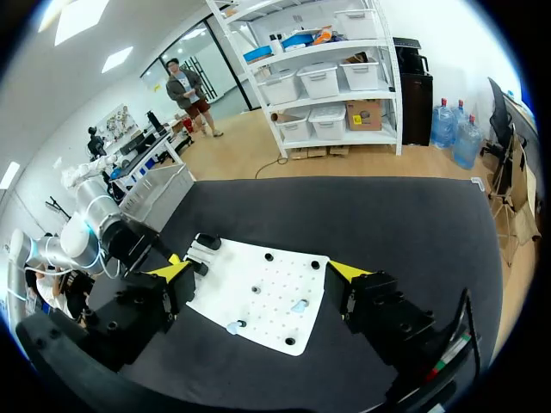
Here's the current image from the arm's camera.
Does the camera see the point at (277,169) at a greater distance than the point at (254,58)?
Answer: yes
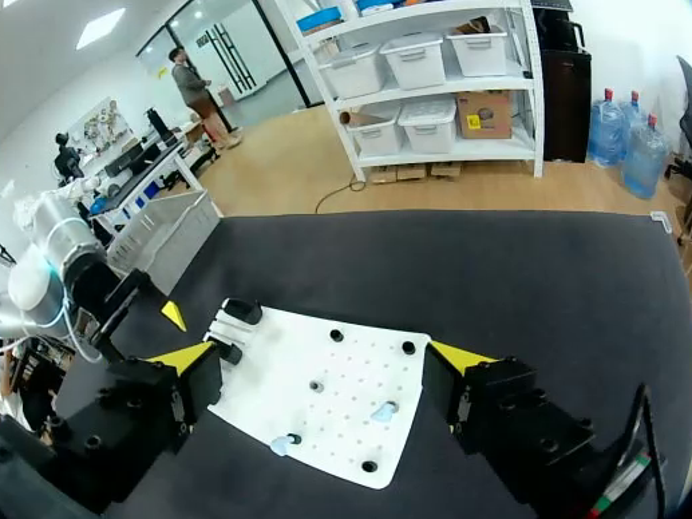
Does the camera see the point at (324,119) at a greater distance than the point at (506,344)?
Answer: yes
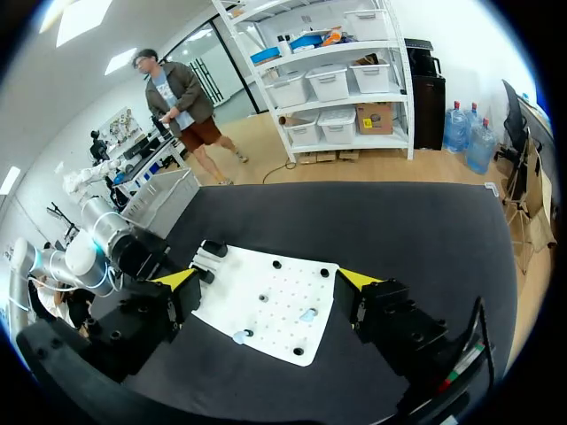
Does the camera see the point at (221,286) at a greater distance than the point at (169,315)?
Answer: yes
